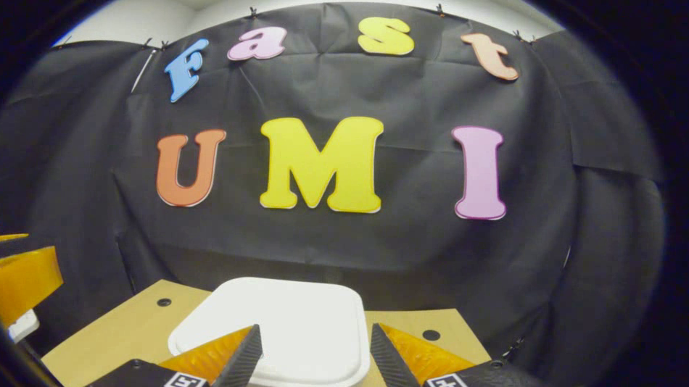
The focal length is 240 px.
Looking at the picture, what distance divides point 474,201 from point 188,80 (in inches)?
43.00

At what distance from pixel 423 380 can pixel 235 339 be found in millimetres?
110

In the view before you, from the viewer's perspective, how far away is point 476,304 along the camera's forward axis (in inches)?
23.41

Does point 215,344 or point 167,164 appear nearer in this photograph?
point 215,344

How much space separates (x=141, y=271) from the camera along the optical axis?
0.64m

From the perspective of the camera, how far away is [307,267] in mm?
624

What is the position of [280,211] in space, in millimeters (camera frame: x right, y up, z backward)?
(-181, -57, -635)

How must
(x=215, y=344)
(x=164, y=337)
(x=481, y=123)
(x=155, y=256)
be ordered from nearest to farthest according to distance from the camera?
(x=215, y=344) < (x=164, y=337) < (x=481, y=123) < (x=155, y=256)

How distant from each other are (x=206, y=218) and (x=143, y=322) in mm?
443

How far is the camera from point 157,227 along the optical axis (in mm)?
629

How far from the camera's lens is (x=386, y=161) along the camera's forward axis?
2.035ft

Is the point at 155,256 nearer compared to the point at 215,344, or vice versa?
the point at 215,344

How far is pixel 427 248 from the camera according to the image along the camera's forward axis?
60.1 cm

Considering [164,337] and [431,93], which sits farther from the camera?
[431,93]

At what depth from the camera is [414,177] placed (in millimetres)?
611

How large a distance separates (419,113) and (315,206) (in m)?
0.43

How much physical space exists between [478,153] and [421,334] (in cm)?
59.8

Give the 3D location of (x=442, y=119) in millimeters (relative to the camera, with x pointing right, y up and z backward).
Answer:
(290, 254, -604)

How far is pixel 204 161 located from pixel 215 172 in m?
0.07

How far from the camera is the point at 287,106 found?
2.115 ft

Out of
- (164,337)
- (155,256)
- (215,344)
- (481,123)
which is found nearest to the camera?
(215,344)

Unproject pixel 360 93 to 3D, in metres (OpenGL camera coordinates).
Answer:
(0.054, 0.346, -0.635)

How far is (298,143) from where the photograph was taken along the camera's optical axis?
63.7cm
